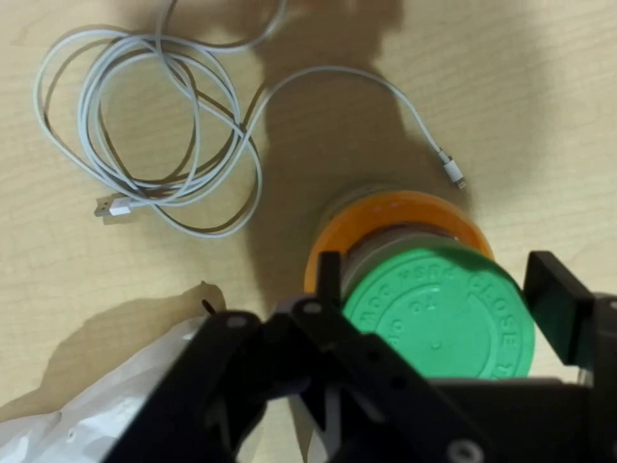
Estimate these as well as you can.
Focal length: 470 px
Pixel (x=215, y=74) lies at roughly thirty-four centimetres from the camera.
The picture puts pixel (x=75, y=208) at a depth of thirty-six centimetres.
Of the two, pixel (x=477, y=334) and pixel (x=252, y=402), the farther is pixel (x=477, y=334).
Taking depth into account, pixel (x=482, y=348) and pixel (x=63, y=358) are thirty-three centimetres apart.
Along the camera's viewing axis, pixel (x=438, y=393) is eight centimetres out.
